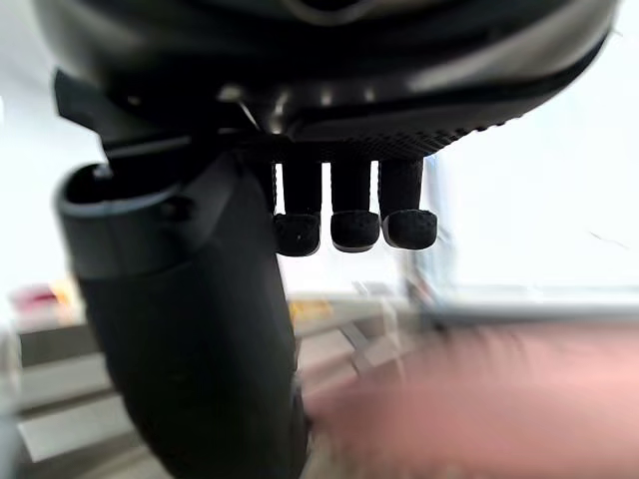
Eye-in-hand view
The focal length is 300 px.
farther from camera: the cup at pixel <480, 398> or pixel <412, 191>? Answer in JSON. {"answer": "cup at pixel <480, 398>"}
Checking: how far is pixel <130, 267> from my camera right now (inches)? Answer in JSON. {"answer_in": 1.8}
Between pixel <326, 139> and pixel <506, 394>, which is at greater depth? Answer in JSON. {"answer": "pixel <506, 394>"}
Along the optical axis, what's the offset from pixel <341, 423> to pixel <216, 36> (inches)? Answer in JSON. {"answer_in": -5.0}
